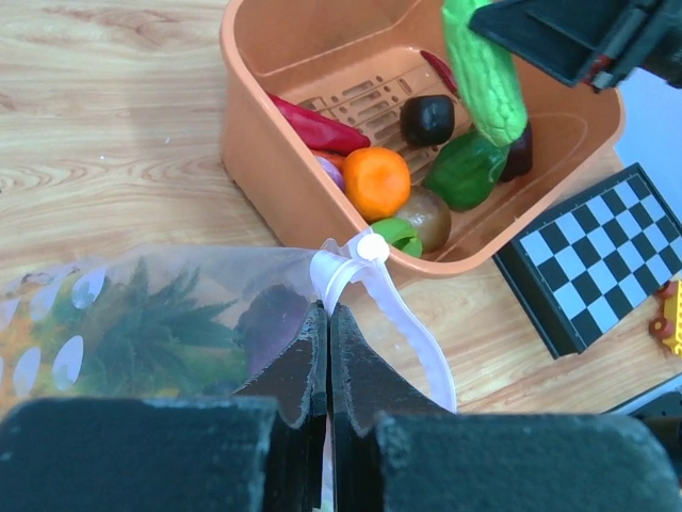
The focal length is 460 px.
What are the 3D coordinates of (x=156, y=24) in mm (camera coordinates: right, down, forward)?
(-205, -257, 506)

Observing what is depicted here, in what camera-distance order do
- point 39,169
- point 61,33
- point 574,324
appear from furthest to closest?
point 574,324, point 61,33, point 39,169

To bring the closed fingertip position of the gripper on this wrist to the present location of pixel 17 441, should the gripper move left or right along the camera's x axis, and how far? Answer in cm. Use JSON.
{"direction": "left", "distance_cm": 2.0}

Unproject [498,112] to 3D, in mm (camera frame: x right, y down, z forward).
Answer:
(114, -104, 336)

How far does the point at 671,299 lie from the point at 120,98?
2.385ft

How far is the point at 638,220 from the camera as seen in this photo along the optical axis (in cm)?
63.8

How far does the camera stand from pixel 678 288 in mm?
631

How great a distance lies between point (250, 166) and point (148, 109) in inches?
5.99

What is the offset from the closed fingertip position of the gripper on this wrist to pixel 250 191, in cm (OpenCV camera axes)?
(-8.2, -8.0, 28.8)

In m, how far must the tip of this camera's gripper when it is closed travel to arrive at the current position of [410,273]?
0.176

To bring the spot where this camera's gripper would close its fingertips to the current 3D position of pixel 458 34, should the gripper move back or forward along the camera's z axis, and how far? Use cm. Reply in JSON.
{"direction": "forward", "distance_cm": 17.0}

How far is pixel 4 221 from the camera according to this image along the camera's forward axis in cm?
38.1

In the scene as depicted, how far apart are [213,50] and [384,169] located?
254 mm

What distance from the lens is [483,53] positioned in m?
0.320

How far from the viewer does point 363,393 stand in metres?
0.081

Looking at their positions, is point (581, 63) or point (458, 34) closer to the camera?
point (581, 63)

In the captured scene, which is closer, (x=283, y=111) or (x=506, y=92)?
(x=506, y=92)

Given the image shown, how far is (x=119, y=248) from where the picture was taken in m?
0.407

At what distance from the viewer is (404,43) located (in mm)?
592

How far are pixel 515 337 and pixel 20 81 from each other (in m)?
0.577

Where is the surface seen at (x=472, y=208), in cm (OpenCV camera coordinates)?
(14.9, -5.4, 52.4)

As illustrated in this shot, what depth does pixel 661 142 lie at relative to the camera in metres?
0.735

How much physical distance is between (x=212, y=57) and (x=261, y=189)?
21.1 cm

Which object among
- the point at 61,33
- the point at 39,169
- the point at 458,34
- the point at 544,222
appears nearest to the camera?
the point at 458,34

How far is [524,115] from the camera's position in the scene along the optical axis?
1.128 ft

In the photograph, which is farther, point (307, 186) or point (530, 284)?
point (530, 284)

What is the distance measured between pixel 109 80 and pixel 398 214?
32.2 cm
